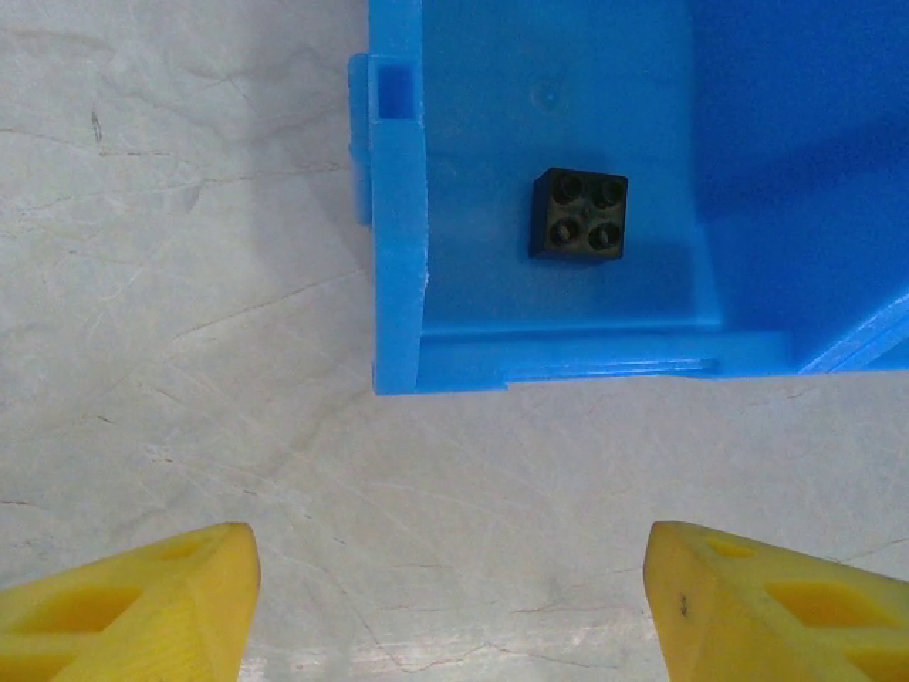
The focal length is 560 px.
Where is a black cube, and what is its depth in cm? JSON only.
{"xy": [578, 213], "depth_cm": 21.0}
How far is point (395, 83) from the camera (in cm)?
11.1
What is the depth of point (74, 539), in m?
0.204
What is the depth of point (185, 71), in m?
0.209
